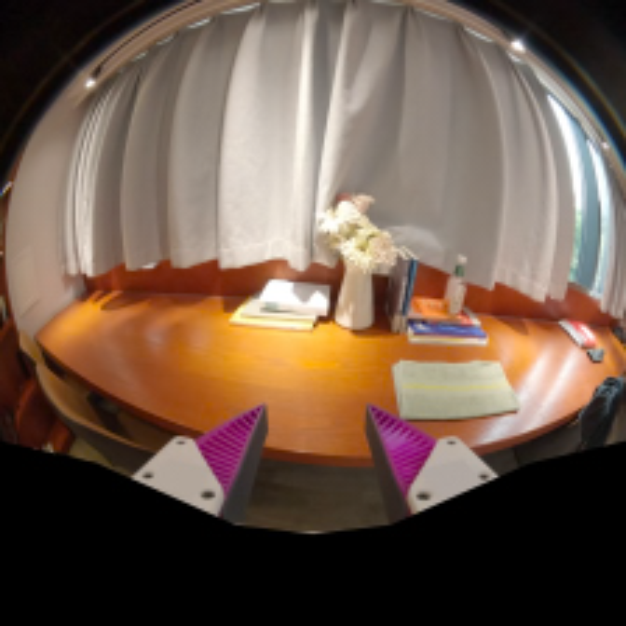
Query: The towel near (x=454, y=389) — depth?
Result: Around 49.7 centimeters.
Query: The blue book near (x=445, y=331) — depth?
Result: Around 69.8 centimeters.
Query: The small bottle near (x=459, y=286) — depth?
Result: Around 67.2 centimeters.
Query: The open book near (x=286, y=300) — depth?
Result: Around 78.4 centimeters.
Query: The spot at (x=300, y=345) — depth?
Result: Around 68.5 centimeters.
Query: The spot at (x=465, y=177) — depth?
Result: Around 61.2 centimeters.
